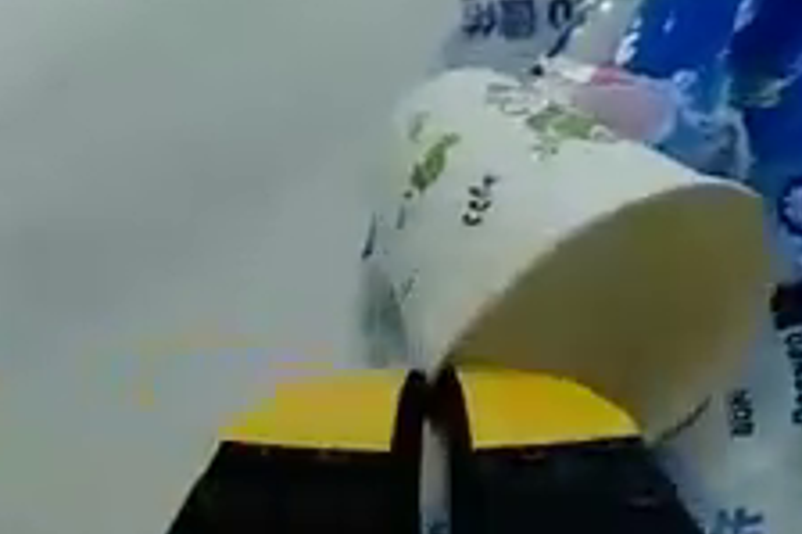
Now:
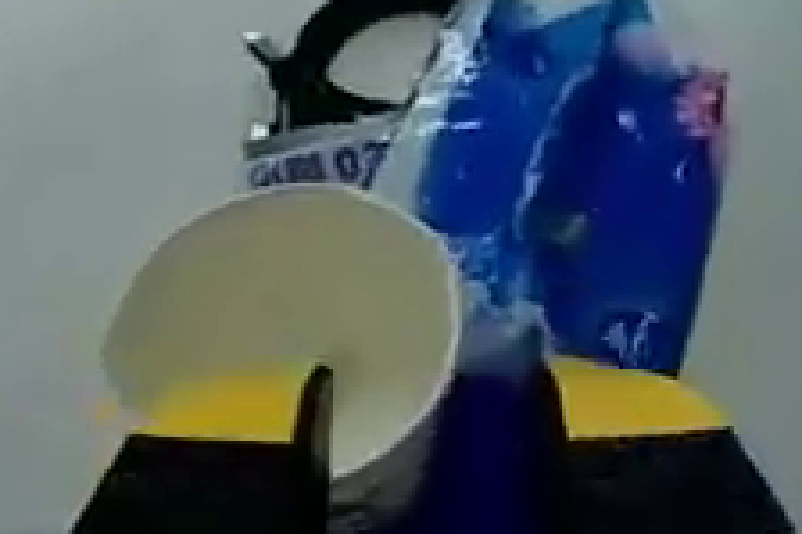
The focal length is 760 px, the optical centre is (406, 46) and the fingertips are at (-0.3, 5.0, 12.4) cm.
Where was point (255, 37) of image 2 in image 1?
out of view
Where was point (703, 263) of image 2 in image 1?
out of view
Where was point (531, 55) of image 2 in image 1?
out of view
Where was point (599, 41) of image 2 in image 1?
out of view
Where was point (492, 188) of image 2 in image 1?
[695, 42]
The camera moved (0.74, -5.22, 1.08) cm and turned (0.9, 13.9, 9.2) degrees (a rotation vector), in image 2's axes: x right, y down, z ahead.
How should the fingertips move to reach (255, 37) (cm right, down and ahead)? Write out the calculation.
Match in image 1: out of view, so can't triangulate
Depth by eye ≈ 31.2 cm
Right of the camera = (x − centre x) × depth ÷ focal length = (255 − 406) × 31.2 ÷ 760 = -6.2 cm
Down from the camera = (y − centre y) × depth ÷ focal length = (37 − 46) × 31.2 ÷ 760 = -0.4 cm
Offset = (right, down, depth) − fingertips = (-6.2, -0.4, 31.2) − (-0.3, 5.0, 12.4) = (-5.9, -5.4, 18.8) cm
Would the fingertips close on that exact spot? no
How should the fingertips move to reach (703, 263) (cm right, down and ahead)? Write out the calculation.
Match in image 1: out of view, so can't triangulate
Depth by eye ≈ 22.6 cm
Right of the camera ≈ 9.6 cm
Down from the camera ≈ 7.0 cm
Offset = (right, down, depth) − fingertips = (9.6, 7.0, 22.6) − (-0.3, 5.0, 12.4) = (9.9, 2.0, 10.2) cm
Would the fingertips close on that exact spot? no
